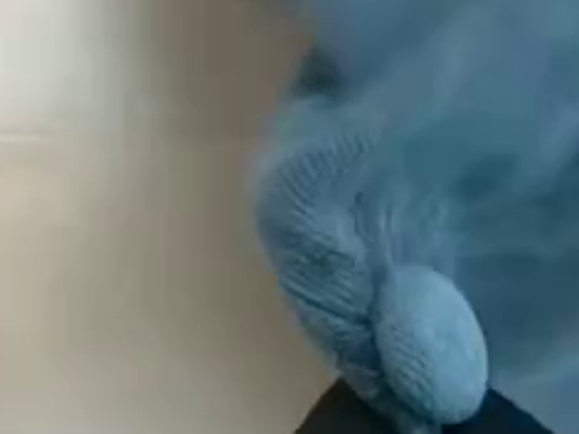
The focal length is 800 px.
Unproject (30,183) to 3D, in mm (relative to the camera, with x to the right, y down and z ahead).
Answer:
(-46, -6, 146)

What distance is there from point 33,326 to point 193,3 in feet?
0.225

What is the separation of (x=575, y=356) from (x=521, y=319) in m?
0.016

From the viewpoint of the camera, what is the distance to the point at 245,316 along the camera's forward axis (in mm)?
165

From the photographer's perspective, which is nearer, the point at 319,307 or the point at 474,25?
the point at 319,307

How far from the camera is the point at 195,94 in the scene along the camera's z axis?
158 millimetres

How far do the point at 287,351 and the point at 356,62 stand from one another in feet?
0.216

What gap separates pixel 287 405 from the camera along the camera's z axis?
0.170 m

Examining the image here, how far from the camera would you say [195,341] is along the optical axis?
0.528 feet

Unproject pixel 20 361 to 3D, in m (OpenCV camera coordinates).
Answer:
(-0.049, 0.026, 0.146)

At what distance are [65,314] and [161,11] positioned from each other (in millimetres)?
60

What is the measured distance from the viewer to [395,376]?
0.083 meters

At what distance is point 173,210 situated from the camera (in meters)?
0.157

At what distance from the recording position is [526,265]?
0.467ft

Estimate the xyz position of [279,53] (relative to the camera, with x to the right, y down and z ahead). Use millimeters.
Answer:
(-2, -33, 165)

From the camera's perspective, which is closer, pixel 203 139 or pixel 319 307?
pixel 319 307

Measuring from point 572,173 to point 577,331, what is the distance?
0.030m

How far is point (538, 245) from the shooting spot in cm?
14.3

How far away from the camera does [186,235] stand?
159 millimetres

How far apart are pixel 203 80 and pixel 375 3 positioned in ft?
0.129
